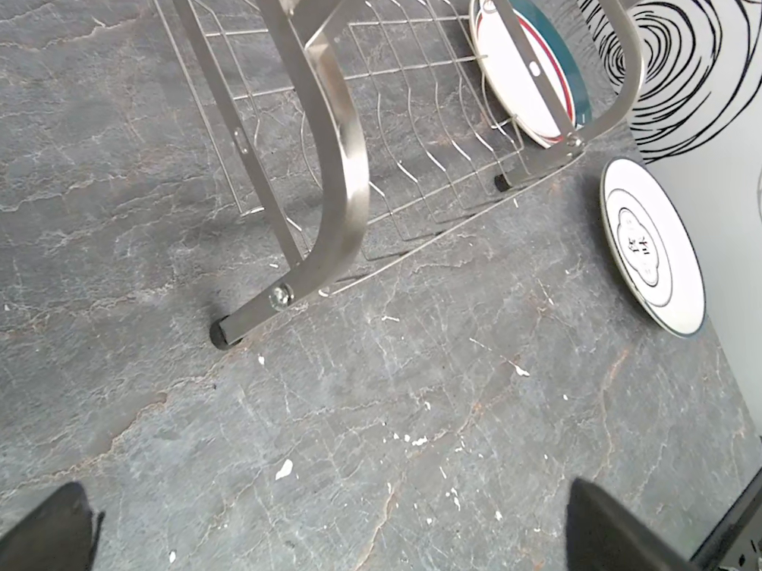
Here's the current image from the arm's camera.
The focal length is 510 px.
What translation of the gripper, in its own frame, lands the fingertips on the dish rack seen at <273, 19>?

Left 1.8 cm, up 6.6 cm and forward 11.7 cm

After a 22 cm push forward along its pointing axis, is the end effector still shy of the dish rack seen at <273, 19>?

No

